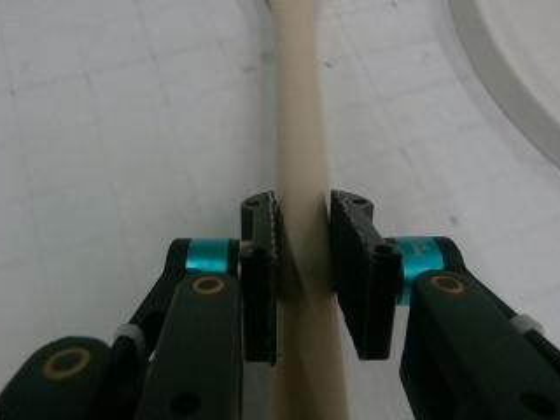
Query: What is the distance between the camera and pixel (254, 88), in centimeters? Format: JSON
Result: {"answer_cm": 13.0}
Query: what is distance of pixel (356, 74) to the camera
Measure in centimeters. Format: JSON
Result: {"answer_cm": 13.8}
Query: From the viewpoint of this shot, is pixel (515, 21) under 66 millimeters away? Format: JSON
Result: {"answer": false}
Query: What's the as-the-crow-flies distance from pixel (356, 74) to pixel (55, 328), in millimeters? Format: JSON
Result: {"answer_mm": 126}
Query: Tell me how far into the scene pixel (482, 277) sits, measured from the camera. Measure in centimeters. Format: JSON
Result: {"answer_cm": 12.0}
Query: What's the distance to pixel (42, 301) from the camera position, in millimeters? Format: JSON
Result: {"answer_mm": 102}
